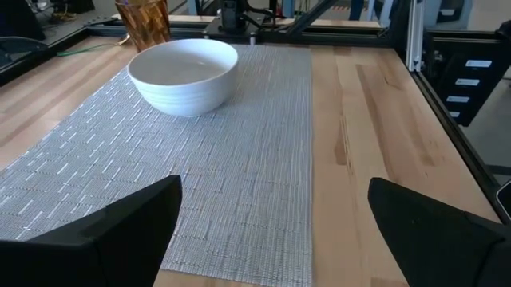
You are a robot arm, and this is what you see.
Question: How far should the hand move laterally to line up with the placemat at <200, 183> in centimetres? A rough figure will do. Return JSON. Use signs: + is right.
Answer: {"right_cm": -8}

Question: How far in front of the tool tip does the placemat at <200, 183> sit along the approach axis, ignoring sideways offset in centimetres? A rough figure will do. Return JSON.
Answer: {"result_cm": 17}

